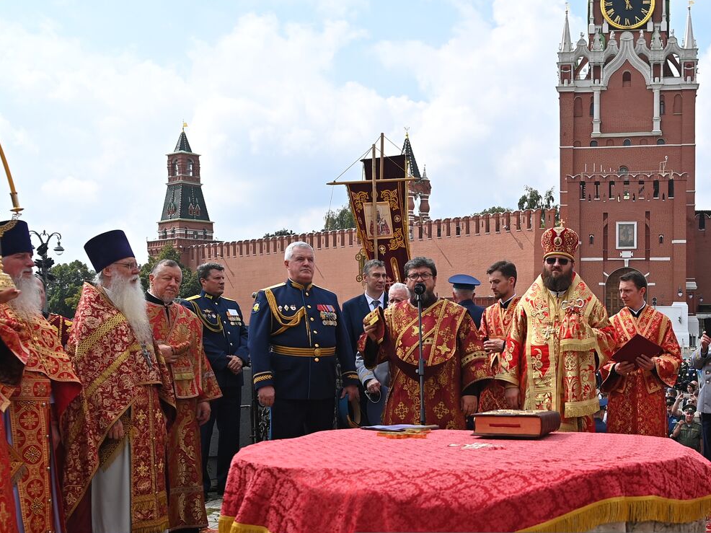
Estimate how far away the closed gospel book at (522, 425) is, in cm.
406.2
